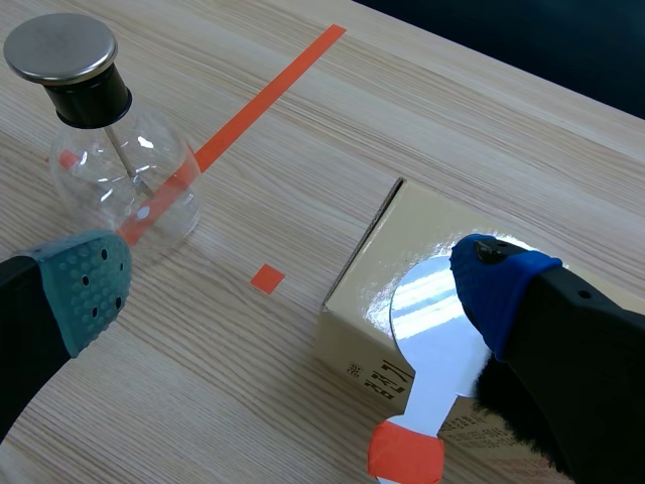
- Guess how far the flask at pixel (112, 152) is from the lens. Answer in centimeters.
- 23.1 centimeters
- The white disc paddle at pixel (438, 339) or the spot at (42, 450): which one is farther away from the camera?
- the spot at (42, 450)
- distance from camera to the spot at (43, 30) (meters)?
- 0.194 meters
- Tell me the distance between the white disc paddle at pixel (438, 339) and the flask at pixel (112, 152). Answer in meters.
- 0.209 meters
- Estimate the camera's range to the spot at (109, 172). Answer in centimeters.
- 23.5 centimeters
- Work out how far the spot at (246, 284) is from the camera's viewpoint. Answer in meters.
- 0.300 meters
